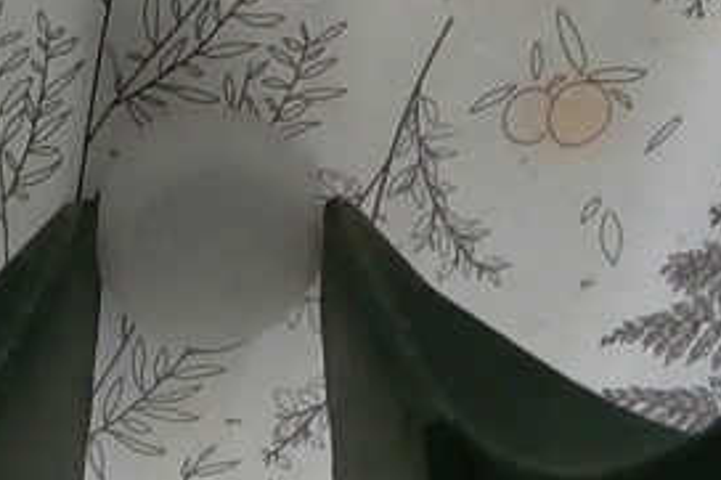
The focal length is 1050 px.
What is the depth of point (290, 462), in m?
0.170
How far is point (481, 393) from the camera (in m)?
0.081
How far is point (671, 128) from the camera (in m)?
0.155
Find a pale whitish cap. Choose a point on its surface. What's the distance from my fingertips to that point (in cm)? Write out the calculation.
Where the fingertips would meet: at (211, 225), depth ~ 14.9 cm
Pale whitish cap: at (210, 200), depth ~ 14.8 cm
Forward = object depth - fingertip depth = 14.8 - 14.9 = -0.1 cm
Right of the fingertips ~ 0.0 cm
Down from the fingertips ~ -0.4 cm
Total distance = sqrt(forward**2 + right**2 + down**2) = sqrt((-0.1)**2 + 0.0**2 + (-0.4)**2) = 0.4 cm
